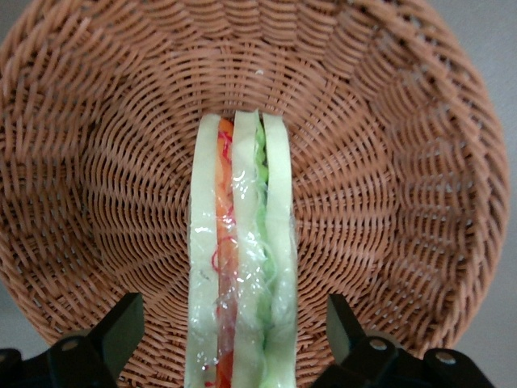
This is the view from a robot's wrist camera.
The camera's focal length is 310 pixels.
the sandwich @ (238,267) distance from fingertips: 34 mm.
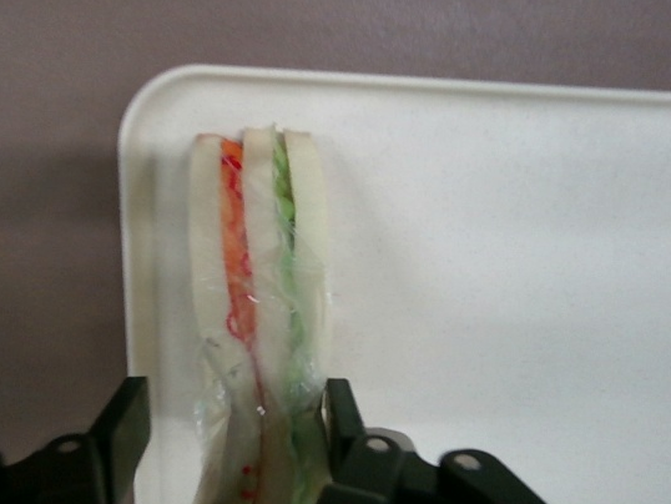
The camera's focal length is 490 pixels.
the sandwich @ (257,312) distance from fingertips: 35 mm.
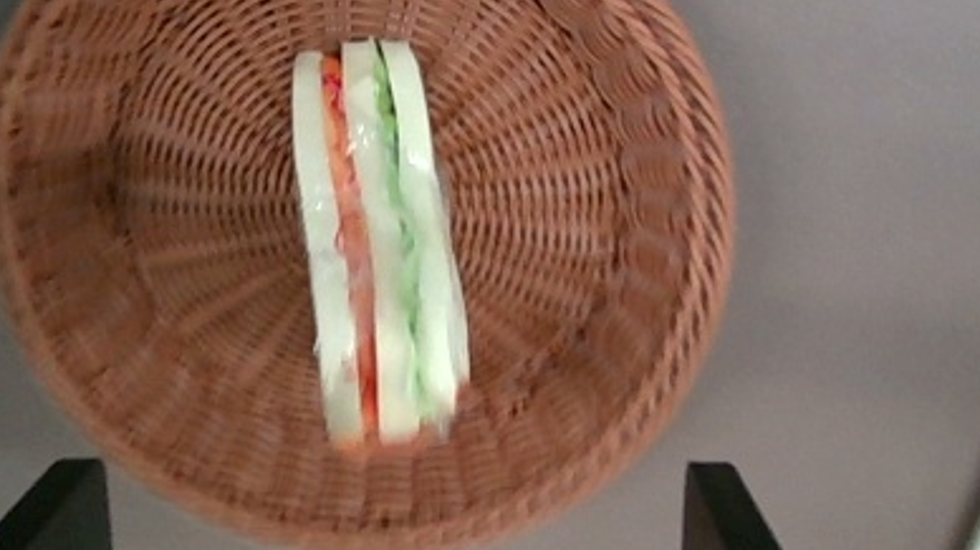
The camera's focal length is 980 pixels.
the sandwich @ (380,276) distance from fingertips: 176 mm.
